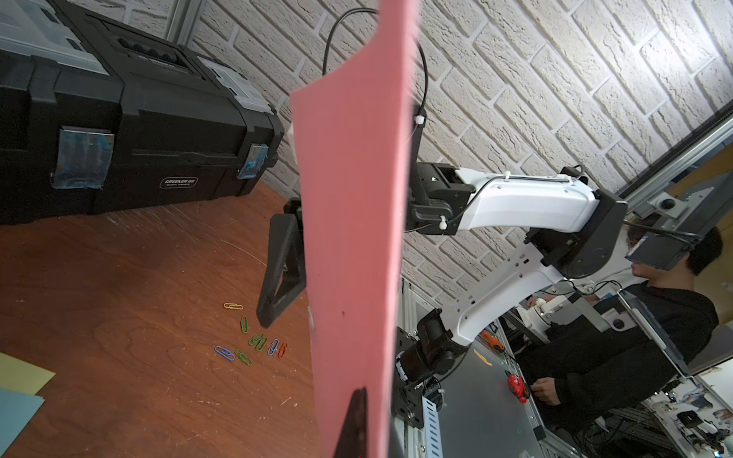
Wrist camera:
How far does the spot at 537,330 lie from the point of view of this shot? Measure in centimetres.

122.4 centimetres

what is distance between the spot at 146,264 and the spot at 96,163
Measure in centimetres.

13.1 centimetres

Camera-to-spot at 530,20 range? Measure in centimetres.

54.9 centimetres

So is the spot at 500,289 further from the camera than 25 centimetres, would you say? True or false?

true

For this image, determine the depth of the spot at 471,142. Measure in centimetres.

65.4 centimetres

